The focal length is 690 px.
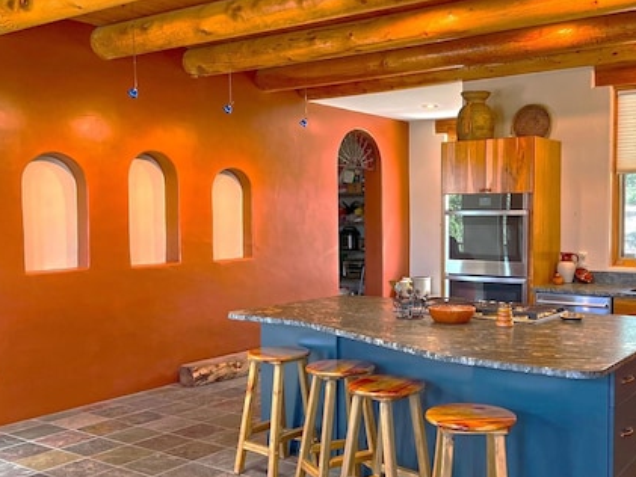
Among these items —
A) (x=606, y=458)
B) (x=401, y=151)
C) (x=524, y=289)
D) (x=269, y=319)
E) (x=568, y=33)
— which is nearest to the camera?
(x=606, y=458)

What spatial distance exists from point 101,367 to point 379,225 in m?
4.31

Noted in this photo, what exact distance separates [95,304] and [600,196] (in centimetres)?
400

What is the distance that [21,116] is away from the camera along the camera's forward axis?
4.83 m

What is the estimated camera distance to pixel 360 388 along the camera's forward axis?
296cm

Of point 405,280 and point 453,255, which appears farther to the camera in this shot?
point 453,255

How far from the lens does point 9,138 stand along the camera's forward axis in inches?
188

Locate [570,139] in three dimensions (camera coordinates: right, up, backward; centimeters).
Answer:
(207, 81, -553)

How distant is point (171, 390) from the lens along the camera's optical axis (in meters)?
5.64

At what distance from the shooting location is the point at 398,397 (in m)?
2.86

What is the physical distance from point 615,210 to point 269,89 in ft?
10.8

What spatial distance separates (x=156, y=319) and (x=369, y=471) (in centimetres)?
274

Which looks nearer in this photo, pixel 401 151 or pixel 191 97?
pixel 191 97

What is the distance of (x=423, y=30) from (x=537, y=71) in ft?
5.56

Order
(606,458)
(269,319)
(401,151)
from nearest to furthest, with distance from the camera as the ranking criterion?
1. (606,458)
2. (269,319)
3. (401,151)

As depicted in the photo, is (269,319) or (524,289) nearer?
(269,319)

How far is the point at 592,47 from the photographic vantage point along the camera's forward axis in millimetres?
4429

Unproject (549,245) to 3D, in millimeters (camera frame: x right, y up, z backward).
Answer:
(1863, -54, -5434)

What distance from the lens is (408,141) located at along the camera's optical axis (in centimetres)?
914

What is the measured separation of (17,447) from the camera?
4.33m

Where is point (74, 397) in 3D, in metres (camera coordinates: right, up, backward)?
(-1.75, -1.15, -5.16)

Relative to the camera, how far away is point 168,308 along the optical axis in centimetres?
579

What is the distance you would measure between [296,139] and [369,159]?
184 centimetres
